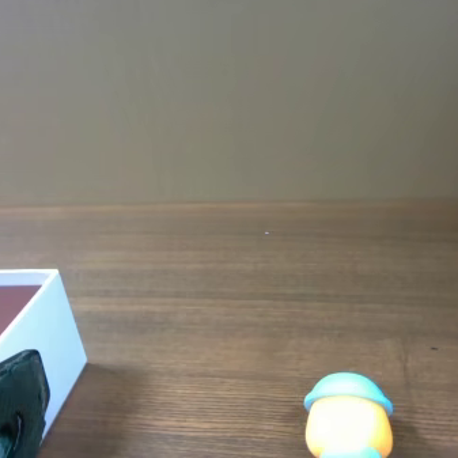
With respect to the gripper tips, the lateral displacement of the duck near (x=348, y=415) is 0.046 m right.
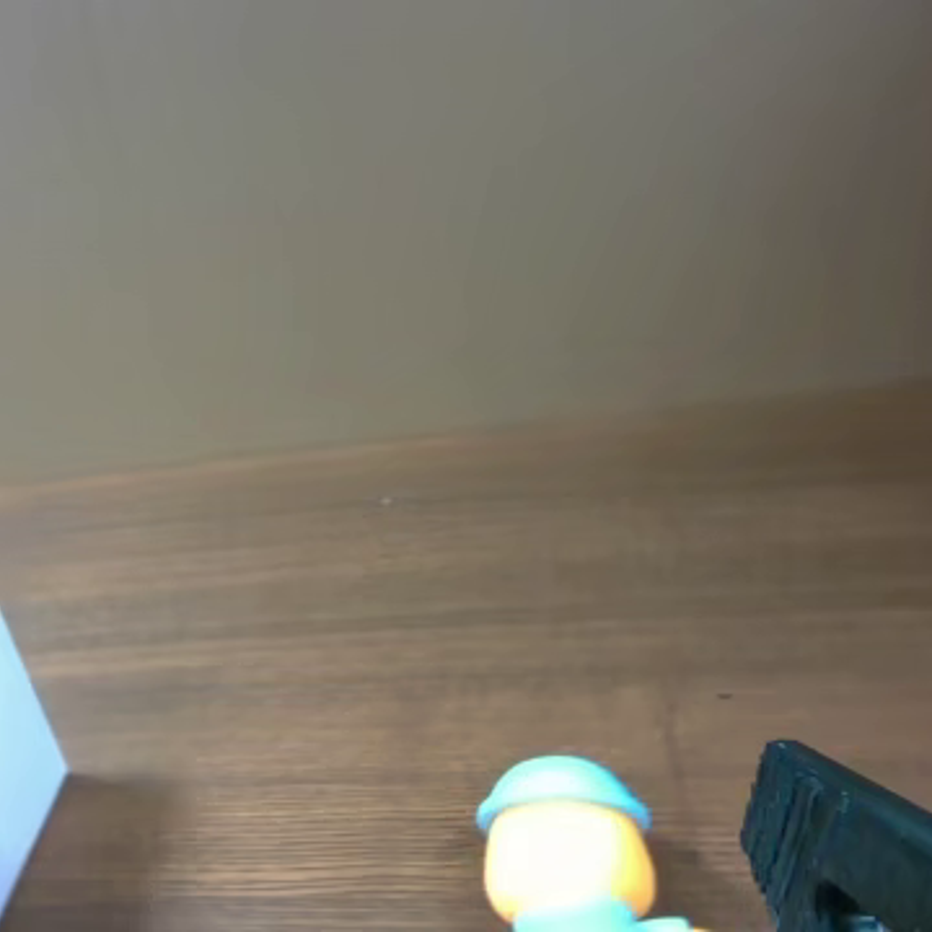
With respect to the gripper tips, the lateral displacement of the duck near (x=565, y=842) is 0.063 m right.
